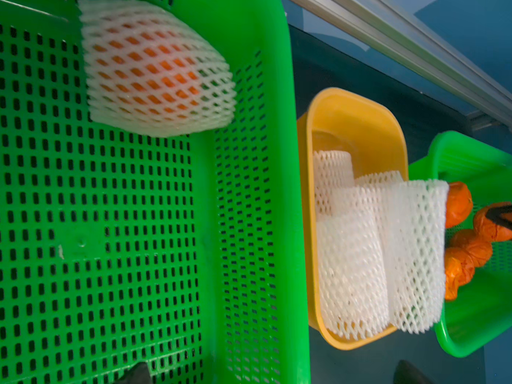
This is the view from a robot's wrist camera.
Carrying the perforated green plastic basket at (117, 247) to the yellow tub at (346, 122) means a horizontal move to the right in the frame.
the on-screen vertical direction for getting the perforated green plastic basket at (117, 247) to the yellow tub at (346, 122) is up
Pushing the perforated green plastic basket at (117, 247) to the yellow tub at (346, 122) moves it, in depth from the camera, farther
